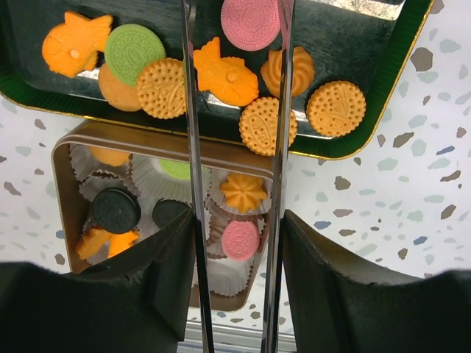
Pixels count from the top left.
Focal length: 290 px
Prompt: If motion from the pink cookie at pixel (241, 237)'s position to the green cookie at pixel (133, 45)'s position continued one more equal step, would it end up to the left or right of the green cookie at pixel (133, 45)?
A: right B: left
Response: B

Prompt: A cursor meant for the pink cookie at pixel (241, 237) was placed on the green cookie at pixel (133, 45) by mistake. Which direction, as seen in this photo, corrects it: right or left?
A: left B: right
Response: B

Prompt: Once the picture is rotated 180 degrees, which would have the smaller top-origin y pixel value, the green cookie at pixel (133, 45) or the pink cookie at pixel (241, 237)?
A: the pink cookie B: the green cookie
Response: A

